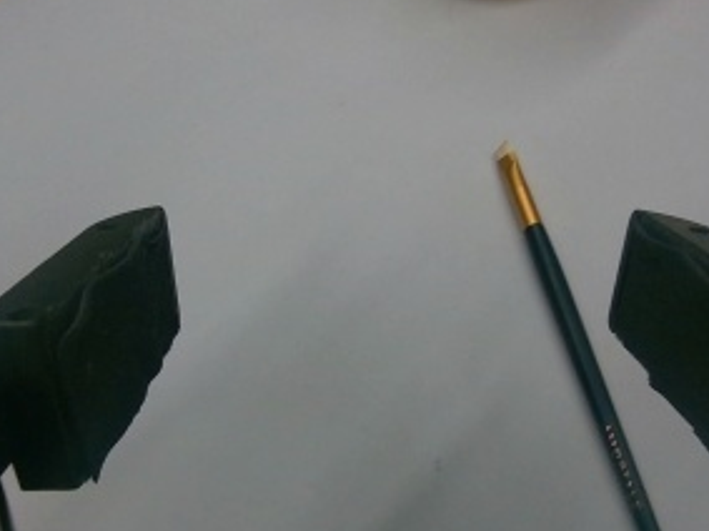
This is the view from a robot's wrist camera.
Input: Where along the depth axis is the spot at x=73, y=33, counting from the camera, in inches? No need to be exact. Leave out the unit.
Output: 12
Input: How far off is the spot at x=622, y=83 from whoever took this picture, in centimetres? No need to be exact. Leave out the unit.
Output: 23
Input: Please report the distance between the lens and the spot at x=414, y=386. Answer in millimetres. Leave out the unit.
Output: 177
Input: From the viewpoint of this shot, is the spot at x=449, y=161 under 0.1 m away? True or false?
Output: false
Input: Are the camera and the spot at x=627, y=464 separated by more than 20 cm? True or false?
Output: false
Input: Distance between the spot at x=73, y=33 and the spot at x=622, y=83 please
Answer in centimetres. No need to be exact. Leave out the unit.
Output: 29
